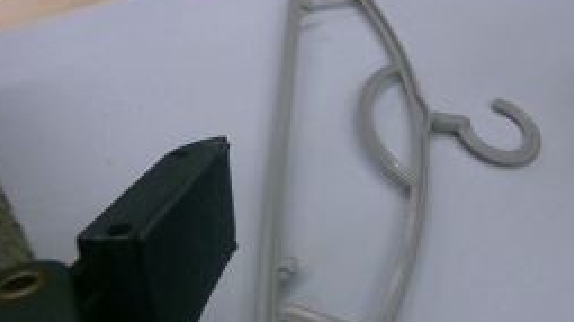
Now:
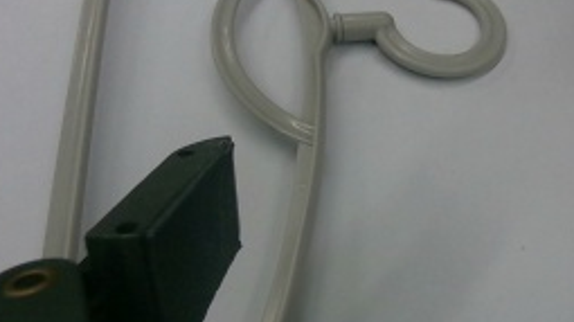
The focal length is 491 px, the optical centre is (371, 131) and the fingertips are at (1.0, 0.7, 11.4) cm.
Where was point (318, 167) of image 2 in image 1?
[421, 205]
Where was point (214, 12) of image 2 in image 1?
[357, 96]
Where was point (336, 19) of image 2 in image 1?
[434, 114]
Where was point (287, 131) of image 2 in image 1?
[403, 177]
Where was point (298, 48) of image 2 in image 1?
[407, 129]
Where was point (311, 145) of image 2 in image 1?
[417, 189]
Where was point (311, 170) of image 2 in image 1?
[416, 205]
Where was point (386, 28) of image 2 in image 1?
[465, 126]
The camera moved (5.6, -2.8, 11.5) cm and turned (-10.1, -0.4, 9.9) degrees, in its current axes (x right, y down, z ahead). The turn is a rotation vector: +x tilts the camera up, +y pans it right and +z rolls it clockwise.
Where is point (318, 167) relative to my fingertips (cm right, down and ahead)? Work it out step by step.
In image 1: (421, 205)
Lens distortion: small
Without the rotation = (421, 205) rotated by (10.1, 0.4, -9.9) degrees = (428, 108)
Disparity in x = 428 - 318 = 110 px
Pixels from centre = 428 - 371 = 57 px
Depth = (focal length * move right - pixels from centre * move ahead) / disparity = (491 * 5.6 - 57 * 11.5) / 110 = (2749.6 - 655.5) / 110 = 2094.1 / 110 = 19.0 cm
Right of the camera = (x - centre x) * depth / focal length = (318 - 371) * 19.0 / 491 = -2.1 cm
Down from the camera = (y - centre y) * depth / focal length = (167 - 131) * 19.0 / 491 = 1.4 cm
Offset = (right, down, depth) - fingertips = (-2.1, 1.4, 19.0) - (1.0, 0.7, 11.4) = (-3.1, 0.7, 7.6) cm
Would closing now pinch that exact spot? no
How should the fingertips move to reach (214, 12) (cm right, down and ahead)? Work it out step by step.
In image 1: (357, 96)
Lens distortion: small
Without the rotation = (357, 96) rotated by (10.1, 0.4, -9.9) degrees = (346, 10)
Disparity in x = 346 - 214 = 132 px
Pixels from centre = 346 - 371 = -25 px
Depth = (focal length * move right - pixels from centre * move ahead) / disparity = (491 * 5.6 - (-25) * 11.5) / 132 = (2749.6 - (-287.5)) / 132 = 3037.1 / 132 = 23.0 cm
Right of the camera = (x - centre x) * depth / focal length = (214 - 371) * 23.0 / 491 = -7.4 cm
Down from the camera = (y - centre y) * depth / focal length = (12 - 131) * 23.0 / 491 = -5.6 cm
Offset = (right, down, depth) - fingertips = (-7.4, -5.6, 23.0) - (1.0, 0.7, 11.4) = (-8.4, -6.3, 11.6) cm
Would closing now pinch that exact spot? no
